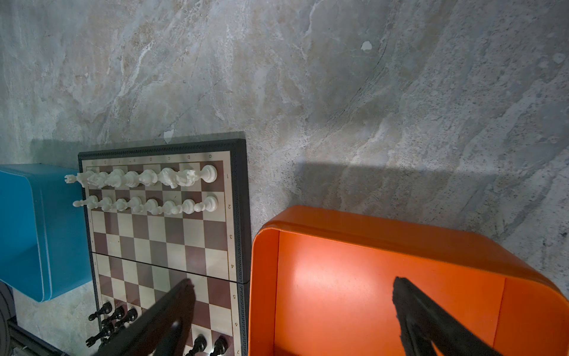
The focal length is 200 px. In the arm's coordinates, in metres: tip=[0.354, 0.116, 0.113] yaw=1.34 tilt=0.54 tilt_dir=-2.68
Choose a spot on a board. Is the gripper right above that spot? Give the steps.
Board: at (147, 250)
Spot straight below the gripper: (328, 224)
Error right in the picture ~ -0.239 m
Error up in the picture ~ -0.053 m
Picture right, in the arm's axes = (cos(yaw), sin(yaw)) = (cos(1.34), sin(1.34)) = (0.229, 0.973)
Picture up, in the arm's axes = (-sin(yaw), cos(yaw)) = (-0.973, 0.229)
Move = error right * picture right + error up * picture up = -0.239 * (0.229, 0.973) + (-0.053) * (-0.973, 0.229) = (-0.003, -0.245) m
Target = tip + move = (0.354, 0.116) + (-0.003, -0.245) = (0.351, -0.129) m
Length of the move = sqrt((-0.003)**2 + (-0.245)**2) = 0.245 m
Lined up (within 0.02 m)? 0.245 >= 0.02, so no
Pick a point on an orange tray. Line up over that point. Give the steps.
Orange tray: at (329, 261)
Spot straight below the gripper: (328, 224)
Error right in the picture ~ 0.000 m
Error up in the picture ~ -0.033 m
Picture right, in the arm's axes = (cos(yaw), sin(yaw)) = (cos(1.34), sin(1.34)) = (0.229, 0.973)
Picture up, in the arm's axes = (-sin(yaw), cos(yaw)) = (-0.973, 0.229)
Move = error right * picture right + error up * picture up = 0.000 * (0.229, 0.973) + (-0.033) * (-0.973, 0.229) = (0.032, -0.008) m
Target = tip + move = (0.354, 0.116) + (0.032, -0.008) = (0.386, 0.108) m
Length of the move = sqrt(0.032**2 + (-0.008)**2) = 0.033 m
Lined up before moving (within 0.02 m)? 0.033 >= 0.02, so no
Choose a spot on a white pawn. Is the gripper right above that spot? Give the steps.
White pawn: at (92, 200)
Spot straight below the gripper: (328, 224)
Error right in the picture ~ -0.341 m
Error up in the picture ~ 0.004 m
Picture right, in the arm's axes = (cos(yaw), sin(yaw)) = (cos(1.34), sin(1.34)) = (0.229, 0.973)
Picture up, in the arm's axes = (-sin(yaw), cos(yaw)) = (-0.973, 0.229)
Move = error right * picture right + error up * picture up = -0.341 * (0.229, 0.973) + 0.004 * (-0.973, 0.229) = (-0.082, -0.331) m
Target = tip + move = (0.354, 0.116) + (-0.082, -0.331) = (0.272, -0.215) m
Length of the move = sqrt((-0.082)**2 + (-0.331)**2) = 0.341 m
Lined up (within 0.02 m)? 0.341 >= 0.02, so no
